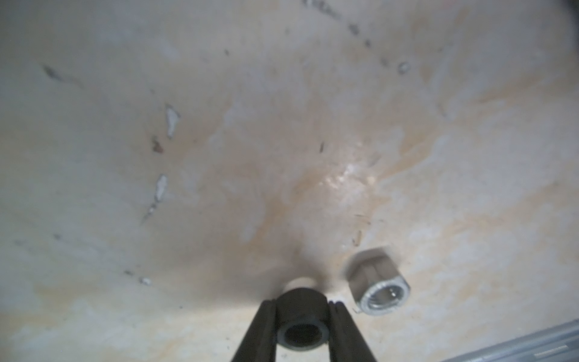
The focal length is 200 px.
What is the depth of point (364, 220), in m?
0.084
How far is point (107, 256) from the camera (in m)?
0.076
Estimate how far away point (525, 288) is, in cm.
12.8
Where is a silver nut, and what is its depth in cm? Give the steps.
Pixel: (378, 287)
Opposite edges: (361, 262), (393, 310)
Size in the image = √((393 − 361)² + (310 − 262)²) = 58 px
Actual size ≈ 2.5 cm
Distance from the camera = focal length × actual size / size in the image = 200 × 2.5 / 58 = 8.6 cm
